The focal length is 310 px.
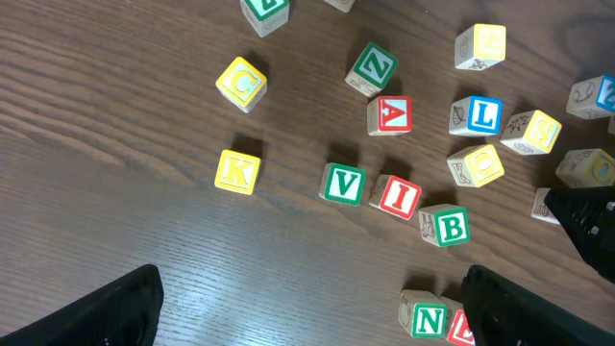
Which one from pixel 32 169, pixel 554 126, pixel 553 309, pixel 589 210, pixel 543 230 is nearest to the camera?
pixel 553 309

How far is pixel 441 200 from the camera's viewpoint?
0.971 feet

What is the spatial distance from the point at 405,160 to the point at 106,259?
0.28 metres

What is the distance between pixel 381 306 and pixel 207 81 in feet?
0.84

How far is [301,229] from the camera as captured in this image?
0.28 metres

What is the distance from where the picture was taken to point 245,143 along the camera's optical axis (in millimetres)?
274

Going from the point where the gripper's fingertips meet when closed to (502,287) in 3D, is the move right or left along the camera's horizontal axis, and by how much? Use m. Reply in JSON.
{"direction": "right", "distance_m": 0.049}

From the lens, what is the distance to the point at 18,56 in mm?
253

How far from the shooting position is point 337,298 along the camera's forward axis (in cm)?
28.5

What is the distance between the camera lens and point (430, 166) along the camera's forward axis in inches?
11.58

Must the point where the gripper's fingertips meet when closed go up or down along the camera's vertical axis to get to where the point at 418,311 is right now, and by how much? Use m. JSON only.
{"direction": "down", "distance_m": 0.083}

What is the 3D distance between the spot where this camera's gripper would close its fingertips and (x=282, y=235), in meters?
0.19

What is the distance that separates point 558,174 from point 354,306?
0.789 feet

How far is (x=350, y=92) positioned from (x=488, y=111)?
0.396 feet

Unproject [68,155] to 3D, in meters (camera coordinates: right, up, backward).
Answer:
(-0.201, 0.015, -0.257)

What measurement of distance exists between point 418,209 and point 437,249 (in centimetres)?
4.4

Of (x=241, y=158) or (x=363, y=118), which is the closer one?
(x=241, y=158)

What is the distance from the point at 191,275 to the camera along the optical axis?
270 millimetres

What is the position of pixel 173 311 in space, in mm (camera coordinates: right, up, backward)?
(-118, -120, -268)

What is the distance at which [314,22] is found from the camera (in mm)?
281

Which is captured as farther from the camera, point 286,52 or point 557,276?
point 557,276

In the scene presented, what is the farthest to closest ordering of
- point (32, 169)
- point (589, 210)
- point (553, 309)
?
1. point (32, 169)
2. point (589, 210)
3. point (553, 309)

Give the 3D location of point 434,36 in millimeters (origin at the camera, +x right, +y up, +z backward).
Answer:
(118, 130, -294)

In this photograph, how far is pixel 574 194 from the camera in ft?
0.83

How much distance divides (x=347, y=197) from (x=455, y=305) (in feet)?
0.50

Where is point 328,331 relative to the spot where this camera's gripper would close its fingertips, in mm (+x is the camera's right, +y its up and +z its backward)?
(18, -111, -189)

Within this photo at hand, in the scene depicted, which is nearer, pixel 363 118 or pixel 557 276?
pixel 363 118
